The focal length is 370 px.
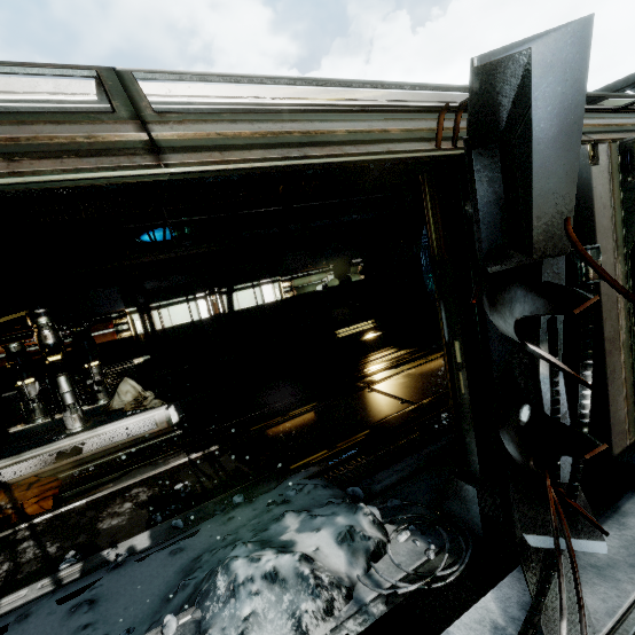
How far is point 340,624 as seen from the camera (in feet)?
7.44

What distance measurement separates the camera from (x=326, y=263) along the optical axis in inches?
452

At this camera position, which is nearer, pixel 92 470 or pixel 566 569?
pixel 566 569

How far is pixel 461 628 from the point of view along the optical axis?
2107mm

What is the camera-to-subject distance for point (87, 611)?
3169mm

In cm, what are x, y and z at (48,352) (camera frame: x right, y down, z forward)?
(-506, 66, 682)

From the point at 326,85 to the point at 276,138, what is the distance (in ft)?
4.07

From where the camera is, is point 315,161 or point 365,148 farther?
point 365,148

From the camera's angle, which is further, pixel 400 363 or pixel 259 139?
pixel 400 363

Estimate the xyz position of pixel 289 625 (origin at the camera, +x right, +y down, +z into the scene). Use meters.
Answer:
(-0.18, 1.90, 2.23)

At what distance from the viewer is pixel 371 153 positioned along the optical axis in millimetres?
2150

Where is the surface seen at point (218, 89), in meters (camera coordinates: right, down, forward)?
(-1.20, -2.73, 4.45)

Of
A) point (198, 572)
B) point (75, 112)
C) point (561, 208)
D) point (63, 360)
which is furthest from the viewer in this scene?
point (63, 360)

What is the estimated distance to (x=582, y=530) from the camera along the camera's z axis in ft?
5.15

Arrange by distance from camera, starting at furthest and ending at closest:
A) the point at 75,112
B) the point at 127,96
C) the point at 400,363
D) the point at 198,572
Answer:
the point at 400,363 → the point at 198,572 → the point at 127,96 → the point at 75,112

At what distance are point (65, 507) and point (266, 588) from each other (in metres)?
4.29

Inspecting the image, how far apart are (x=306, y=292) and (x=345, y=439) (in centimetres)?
615

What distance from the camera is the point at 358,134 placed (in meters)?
2.29

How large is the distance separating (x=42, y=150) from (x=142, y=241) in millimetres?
6816

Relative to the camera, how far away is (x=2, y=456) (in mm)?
6395

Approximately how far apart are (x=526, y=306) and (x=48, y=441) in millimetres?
8136

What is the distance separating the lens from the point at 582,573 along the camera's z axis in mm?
2298

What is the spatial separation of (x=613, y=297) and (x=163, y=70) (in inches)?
153
